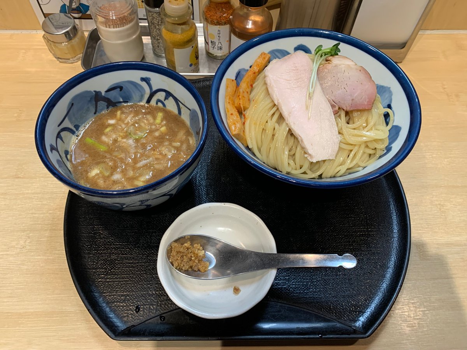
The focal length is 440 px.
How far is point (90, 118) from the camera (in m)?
0.47
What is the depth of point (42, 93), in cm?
57.8
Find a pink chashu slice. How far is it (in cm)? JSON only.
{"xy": [296, 109], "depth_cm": 45.1}
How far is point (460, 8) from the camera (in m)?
0.66
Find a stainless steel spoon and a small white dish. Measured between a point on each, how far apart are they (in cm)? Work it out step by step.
Stainless steel spoon: pixel (252, 259), depth ~ 40.1 cm
Small white dish: pixel (219, 289), depth ~ 40.8 cm
Offset across the image ~ 4.2 cm
Depth offset = 40.8 - 40.1 = 0.7 cm
Straight-line distance = sqrt(offset across the image**2 + depth offset**2) = sqrt(4.2**2 + 0.7**2) = 4.3 cm
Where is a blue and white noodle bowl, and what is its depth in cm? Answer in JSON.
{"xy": [362, 56], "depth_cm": 48.6}
